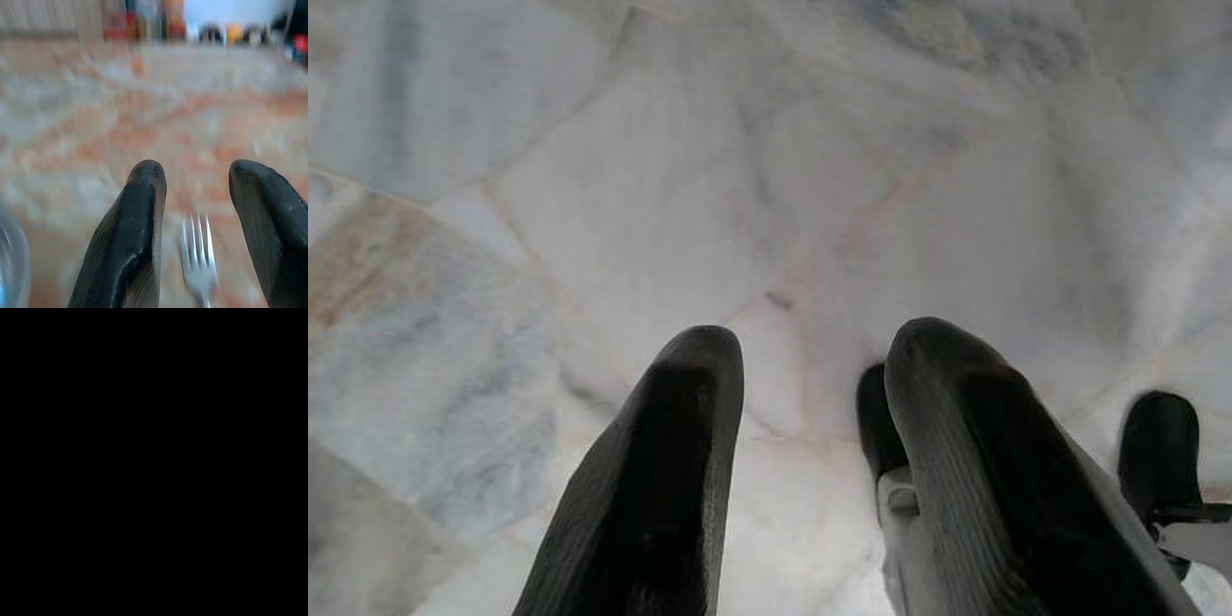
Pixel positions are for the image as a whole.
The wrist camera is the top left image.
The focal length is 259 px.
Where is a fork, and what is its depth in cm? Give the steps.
Position in the image: (199, 259)
Endpoints: (182, 263), (214, 259)
Size in the image = √((214 - 182)² + (263 - 259)²) = 32 px
Real size ≈ 2.3 cm
Distance from the camera = focal length · real size / size in the image = 259 · 2.3 / 32 = 18.6 cm
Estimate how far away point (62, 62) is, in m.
0.576
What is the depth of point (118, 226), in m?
0.062
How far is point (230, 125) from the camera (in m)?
0.343
